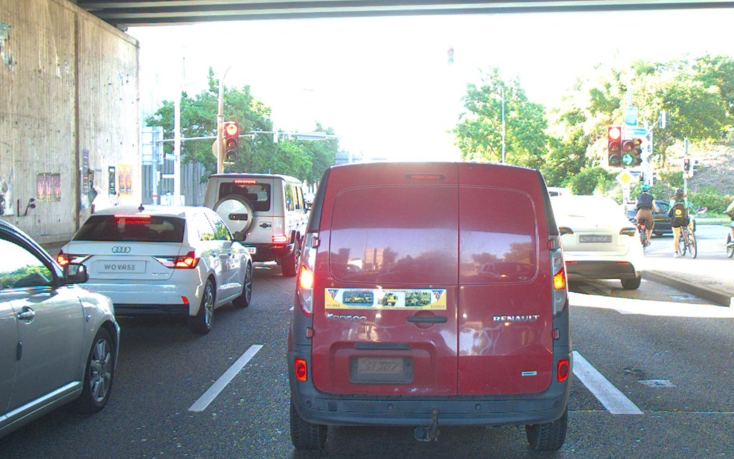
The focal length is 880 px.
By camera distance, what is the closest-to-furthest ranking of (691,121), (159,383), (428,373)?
(428,373) < (159,383) < (691,121)

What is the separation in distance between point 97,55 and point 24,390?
13.6 metres

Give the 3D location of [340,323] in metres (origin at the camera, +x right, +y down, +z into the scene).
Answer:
(-0.15, 0.52, 5.12)

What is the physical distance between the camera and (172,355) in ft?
29.5

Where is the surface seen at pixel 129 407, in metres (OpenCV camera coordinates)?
(-1.76, 1.26, 6.74)

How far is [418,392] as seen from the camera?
5021mm

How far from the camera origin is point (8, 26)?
45.7 ft

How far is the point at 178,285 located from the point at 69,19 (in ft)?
27.6

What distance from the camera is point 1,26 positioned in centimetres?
1374

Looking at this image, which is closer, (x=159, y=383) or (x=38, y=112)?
(x=159, y=383)

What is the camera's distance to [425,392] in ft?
16.5

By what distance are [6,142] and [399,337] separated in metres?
10.7

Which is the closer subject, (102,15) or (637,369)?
(637,369)

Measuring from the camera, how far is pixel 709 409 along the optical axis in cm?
666

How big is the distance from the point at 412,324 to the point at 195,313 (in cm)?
536

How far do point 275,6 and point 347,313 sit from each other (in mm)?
14357

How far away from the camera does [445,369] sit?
5.07 m

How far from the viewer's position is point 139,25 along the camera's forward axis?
20.0m

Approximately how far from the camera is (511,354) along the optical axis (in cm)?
505

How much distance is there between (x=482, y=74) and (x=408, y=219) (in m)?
71.6

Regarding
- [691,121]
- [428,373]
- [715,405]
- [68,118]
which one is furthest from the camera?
[691,121]

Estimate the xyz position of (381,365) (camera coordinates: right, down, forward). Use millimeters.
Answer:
(88, 736, 5038)

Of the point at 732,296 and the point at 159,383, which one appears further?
the point at 732,296
